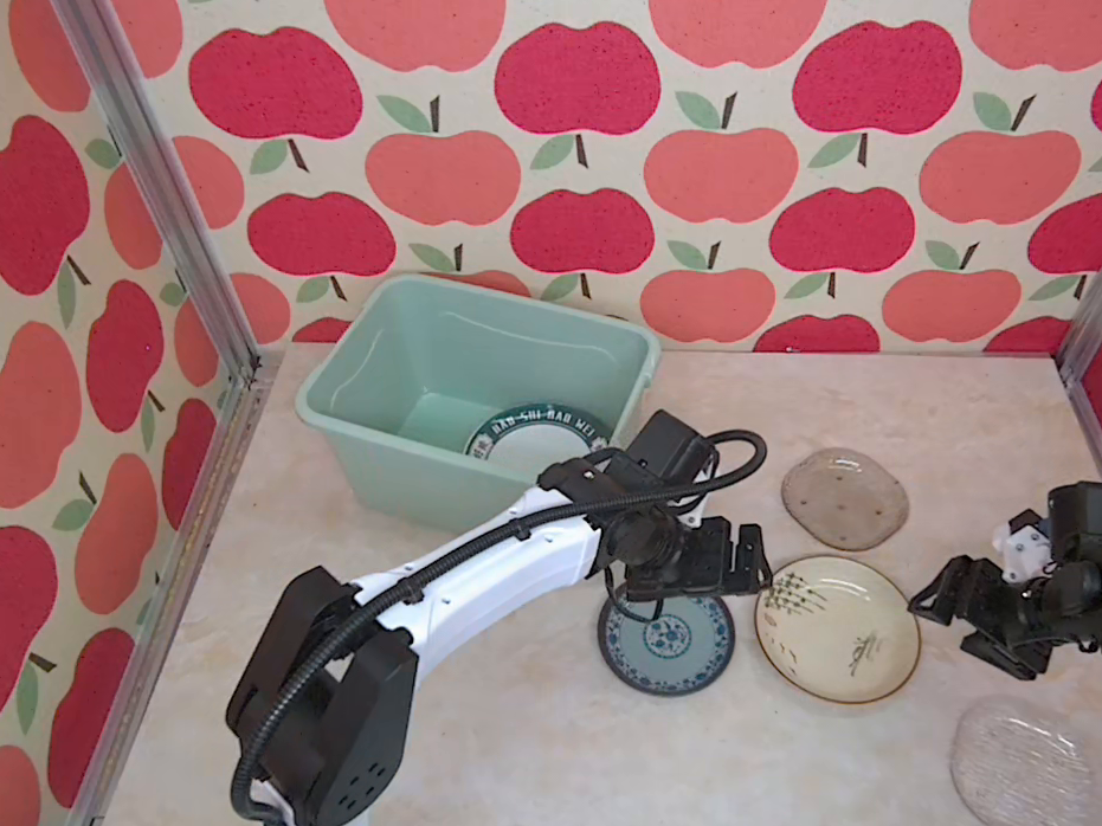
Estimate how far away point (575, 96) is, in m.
0.99
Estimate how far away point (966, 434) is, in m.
1.15
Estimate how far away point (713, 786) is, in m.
0.86
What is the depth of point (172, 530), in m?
1.09
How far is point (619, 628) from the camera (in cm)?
96.2
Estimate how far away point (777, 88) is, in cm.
98.4
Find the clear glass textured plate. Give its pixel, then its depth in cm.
(1028, 772), 86.9 cm
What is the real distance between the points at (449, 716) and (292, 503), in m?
0.35
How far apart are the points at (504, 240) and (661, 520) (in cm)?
55.1
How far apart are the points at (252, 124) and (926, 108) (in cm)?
77.6
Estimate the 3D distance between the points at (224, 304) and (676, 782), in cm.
85.1
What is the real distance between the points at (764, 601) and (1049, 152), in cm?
63.6
